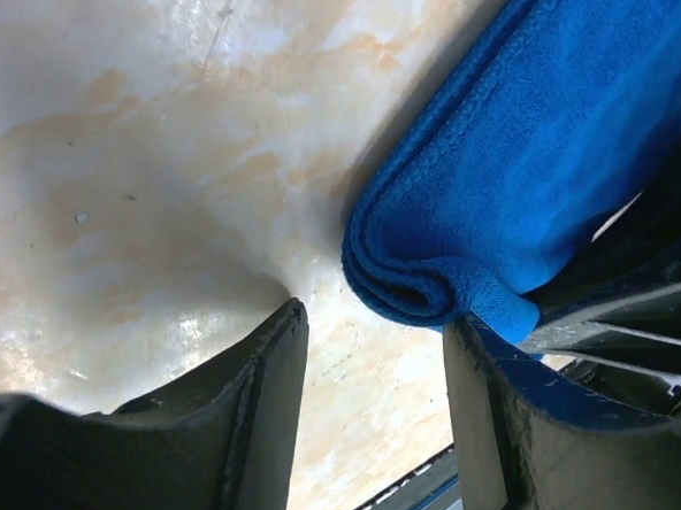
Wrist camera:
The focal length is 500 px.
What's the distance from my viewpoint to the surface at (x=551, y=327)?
8.3 in
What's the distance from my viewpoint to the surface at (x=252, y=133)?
4.3 in
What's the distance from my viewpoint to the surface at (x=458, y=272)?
6.2 in
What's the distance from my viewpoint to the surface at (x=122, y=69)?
3.4 in
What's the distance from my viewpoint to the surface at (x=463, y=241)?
6.6 in
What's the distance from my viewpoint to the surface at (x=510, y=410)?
3.0 in
